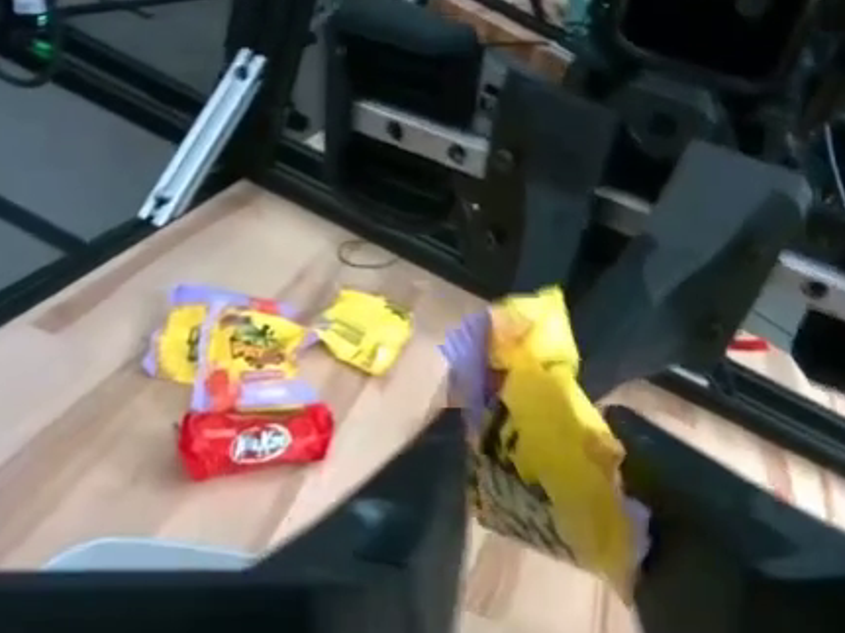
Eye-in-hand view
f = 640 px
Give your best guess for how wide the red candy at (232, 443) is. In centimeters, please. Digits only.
2.8

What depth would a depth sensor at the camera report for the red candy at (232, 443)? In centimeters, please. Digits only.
32.5

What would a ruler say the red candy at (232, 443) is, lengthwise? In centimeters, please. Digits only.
7.9

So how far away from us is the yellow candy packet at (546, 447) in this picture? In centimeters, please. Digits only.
9.7

